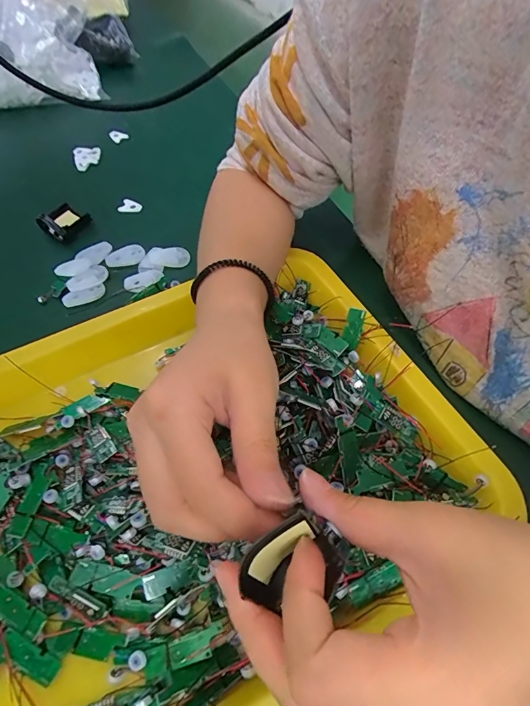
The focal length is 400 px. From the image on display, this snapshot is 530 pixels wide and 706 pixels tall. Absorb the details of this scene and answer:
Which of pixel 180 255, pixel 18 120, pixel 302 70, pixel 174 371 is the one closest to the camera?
pixel 174 371

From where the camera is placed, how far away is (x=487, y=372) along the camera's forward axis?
261mm

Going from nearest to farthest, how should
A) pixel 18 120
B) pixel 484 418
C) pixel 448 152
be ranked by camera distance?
pixel 448 152 < pixel 484 418 < pixel 18 120

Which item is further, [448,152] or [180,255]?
[180,255]

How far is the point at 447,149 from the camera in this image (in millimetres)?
210

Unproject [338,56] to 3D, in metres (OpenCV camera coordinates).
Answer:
(0.040, -0.163, 0.219)

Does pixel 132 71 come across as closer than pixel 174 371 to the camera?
No

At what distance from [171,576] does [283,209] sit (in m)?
0.258

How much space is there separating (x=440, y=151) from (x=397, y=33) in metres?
0.060

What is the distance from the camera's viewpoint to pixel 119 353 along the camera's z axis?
0.308 m

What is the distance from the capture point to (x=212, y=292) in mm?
228

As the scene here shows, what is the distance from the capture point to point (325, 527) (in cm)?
14.9

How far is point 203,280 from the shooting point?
24.2cm

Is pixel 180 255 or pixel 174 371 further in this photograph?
pixel 180 255

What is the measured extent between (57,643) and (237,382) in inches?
6.90

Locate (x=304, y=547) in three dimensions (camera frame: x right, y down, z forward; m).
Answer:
(0.013, 0.066, 0.135)

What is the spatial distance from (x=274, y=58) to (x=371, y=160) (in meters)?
0.089

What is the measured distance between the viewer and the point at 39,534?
23.1 cm

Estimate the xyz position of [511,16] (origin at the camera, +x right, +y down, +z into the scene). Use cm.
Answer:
(10.1, -13.9, 16.5)

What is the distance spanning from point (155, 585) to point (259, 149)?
28.1 centimetres

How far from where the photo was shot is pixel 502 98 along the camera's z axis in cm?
18.2

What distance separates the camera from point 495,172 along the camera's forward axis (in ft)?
0.653

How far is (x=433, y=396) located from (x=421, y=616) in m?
0.164
